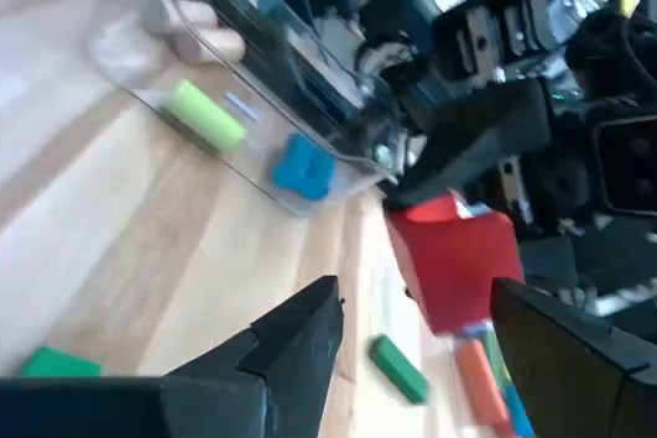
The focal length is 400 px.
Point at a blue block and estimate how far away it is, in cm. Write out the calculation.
Pixel: (304, 168)
Endpoints: (283, 157), (329, 180)
Apparent size = sqrt((329 - 283)^2 + (180 - 157)^2) = 51 px
True size: about 5.2 cm
Distance from the camera = focal length * true size / apparent size = 400 * 5.2 / 51 = 40.8 cm
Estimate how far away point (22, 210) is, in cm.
21.2
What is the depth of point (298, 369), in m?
0.075
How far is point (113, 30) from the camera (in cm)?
32.1
